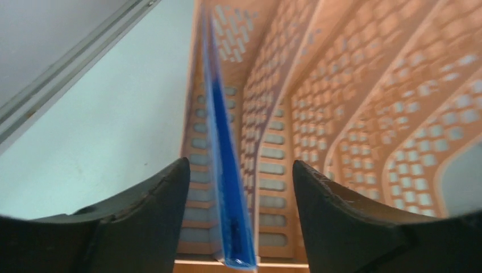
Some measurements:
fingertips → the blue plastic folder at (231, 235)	2 inches
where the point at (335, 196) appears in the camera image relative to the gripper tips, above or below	below
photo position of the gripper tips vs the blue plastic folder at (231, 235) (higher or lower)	higher
